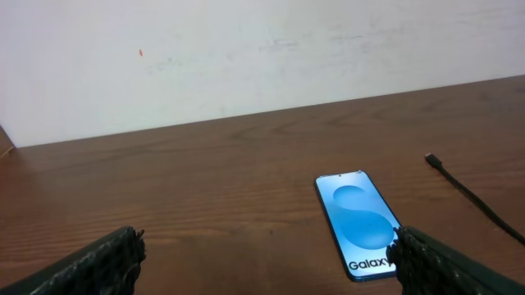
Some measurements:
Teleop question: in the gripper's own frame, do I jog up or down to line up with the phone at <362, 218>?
down
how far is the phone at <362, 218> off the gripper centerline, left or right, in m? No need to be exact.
0.11 m to the right
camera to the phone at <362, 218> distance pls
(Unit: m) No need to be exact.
0.31 m
